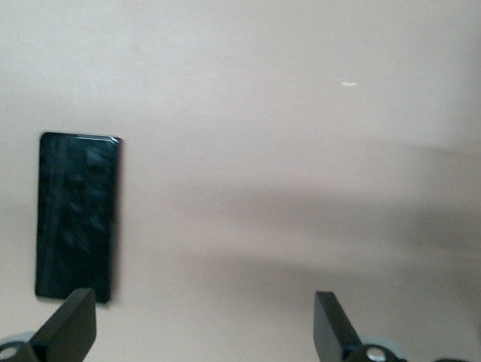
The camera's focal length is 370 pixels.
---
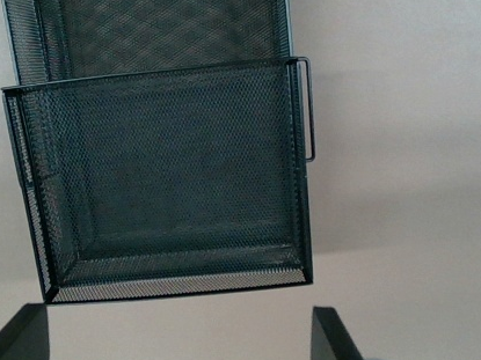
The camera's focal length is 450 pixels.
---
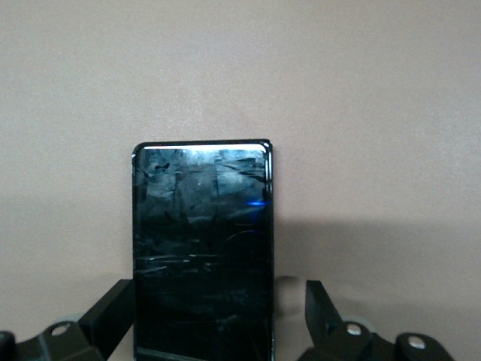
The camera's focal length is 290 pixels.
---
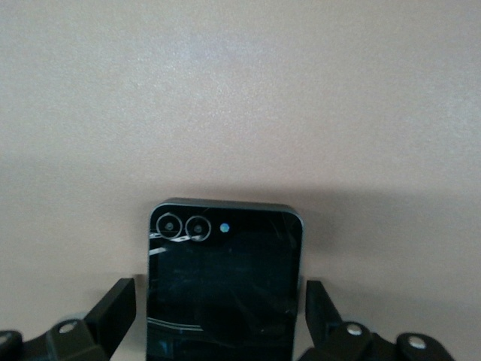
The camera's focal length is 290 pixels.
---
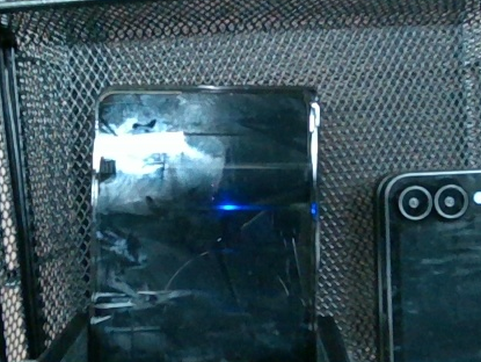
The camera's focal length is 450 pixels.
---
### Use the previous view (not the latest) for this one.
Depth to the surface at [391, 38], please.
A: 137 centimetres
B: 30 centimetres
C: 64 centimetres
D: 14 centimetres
D

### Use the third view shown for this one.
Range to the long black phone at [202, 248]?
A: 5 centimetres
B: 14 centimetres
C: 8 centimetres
B

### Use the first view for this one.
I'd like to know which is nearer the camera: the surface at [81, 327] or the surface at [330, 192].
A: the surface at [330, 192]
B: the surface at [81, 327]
B

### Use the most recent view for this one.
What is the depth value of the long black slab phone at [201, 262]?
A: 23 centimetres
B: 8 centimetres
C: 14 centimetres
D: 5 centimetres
C

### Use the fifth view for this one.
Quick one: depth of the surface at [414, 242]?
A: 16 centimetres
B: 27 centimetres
A

